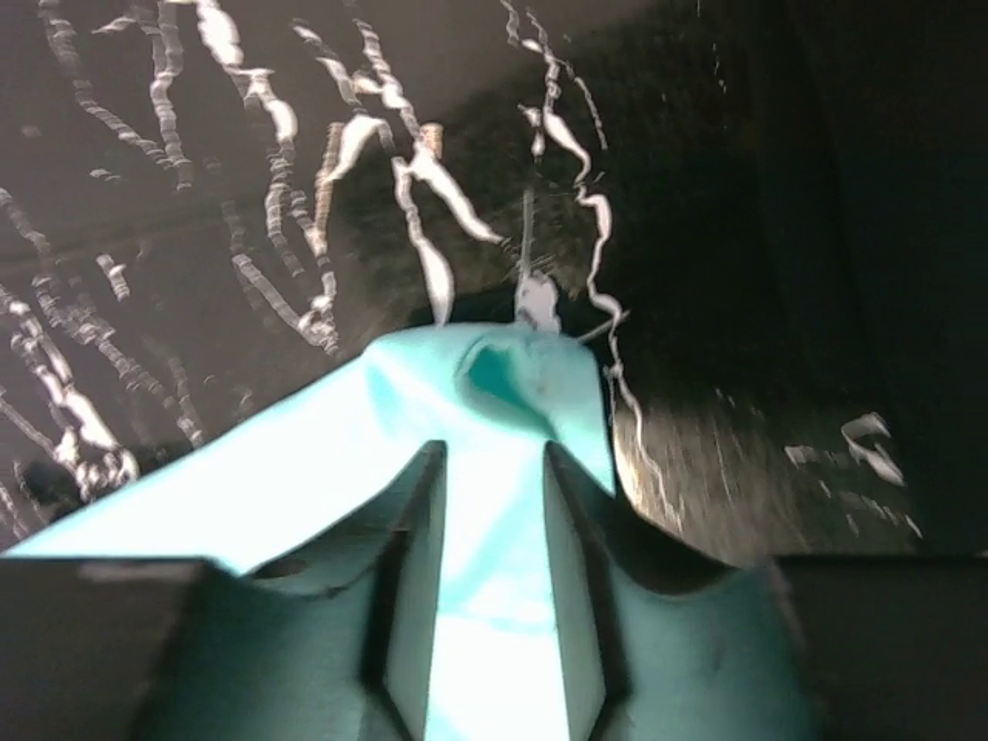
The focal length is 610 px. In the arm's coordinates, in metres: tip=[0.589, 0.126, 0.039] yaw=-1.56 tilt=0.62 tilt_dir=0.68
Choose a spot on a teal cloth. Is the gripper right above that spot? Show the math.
Teal cloth: at (491, 389)
Spot straight below the gripper: (507, 439)
Error right in the picture ≈ -0.004 m
Error up in the picture ≈ 0.014 m
Picture right, in the arm's axes = (cos(yaw), sin(yaw)) = (cos(-1.56), sin(-1.56)) = (0.011, -1.000)
Picture up, in the arm's axes = (-sin(yaw), cos(yaw)) = (1.000, 0.011)
Move = error right · picture right + error up · picture up = -0.004 · (0.011, -1.000) + 0.014 · (1.000, 0.011) = (0.014, 0.004) m
Target = tip + move = (0.589, 0.126) + (0.014, 0.004) = (0.603, 0.130) m
Length of the move = √(0.014² + 0.004²) = 0.015 m
Lined up (within 0.02 m)? 0.015 < 0.02, so yes
